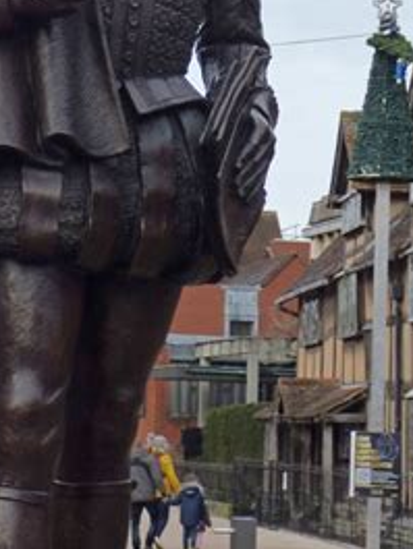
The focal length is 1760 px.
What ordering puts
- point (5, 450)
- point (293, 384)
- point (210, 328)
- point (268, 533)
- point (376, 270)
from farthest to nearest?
point (210, 328) > point (293, 384) > point (268, 533) > point (376, 270) > point (5, 450)

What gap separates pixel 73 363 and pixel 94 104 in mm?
696

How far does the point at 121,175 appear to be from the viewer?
4429mm

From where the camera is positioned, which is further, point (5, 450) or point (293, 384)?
point (293, 384)

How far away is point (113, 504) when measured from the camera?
183 inches

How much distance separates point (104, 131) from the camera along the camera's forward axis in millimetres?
4336

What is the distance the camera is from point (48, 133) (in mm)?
4250

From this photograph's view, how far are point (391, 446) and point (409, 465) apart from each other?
16.6 meters

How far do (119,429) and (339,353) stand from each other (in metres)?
35.5

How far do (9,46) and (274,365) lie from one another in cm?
4838

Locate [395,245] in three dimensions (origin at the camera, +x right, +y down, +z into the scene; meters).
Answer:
(3.71, -0.58, 34.97)

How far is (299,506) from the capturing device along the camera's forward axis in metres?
34.6

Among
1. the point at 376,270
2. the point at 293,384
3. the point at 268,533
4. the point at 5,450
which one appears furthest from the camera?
the point at 293,384

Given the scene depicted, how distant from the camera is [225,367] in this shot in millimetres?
52272

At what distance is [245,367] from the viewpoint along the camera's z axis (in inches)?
1973

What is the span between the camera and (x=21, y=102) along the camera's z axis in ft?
14.1

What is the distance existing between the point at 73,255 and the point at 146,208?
8.8 inches

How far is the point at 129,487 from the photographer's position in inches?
188

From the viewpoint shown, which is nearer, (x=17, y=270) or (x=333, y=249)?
(x=17, y=270)

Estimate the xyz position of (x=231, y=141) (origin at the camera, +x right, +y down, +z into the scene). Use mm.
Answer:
(64, -339, 4499)

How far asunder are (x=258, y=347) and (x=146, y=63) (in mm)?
45754

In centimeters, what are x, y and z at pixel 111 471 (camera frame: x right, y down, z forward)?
(-25, 52, 466)

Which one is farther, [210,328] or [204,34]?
[210,328]
